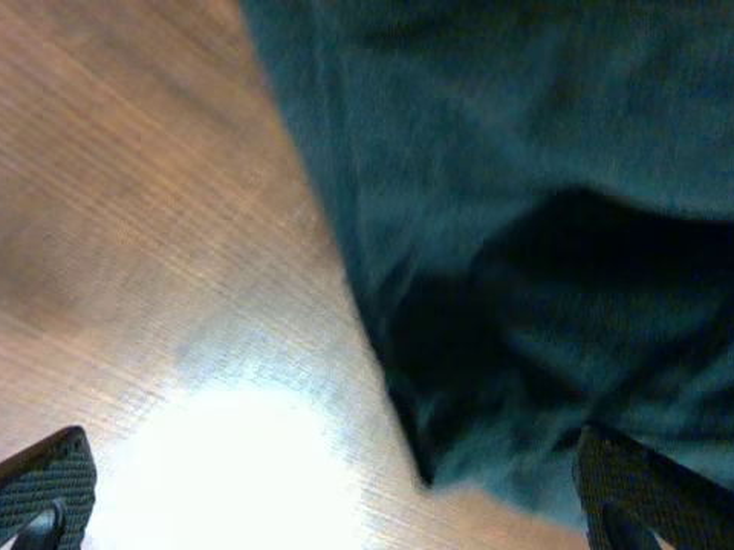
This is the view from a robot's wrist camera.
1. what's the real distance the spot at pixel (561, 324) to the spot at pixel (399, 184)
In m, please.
0.068m
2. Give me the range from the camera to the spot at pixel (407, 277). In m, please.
0.140m
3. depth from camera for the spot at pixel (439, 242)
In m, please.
0.137m
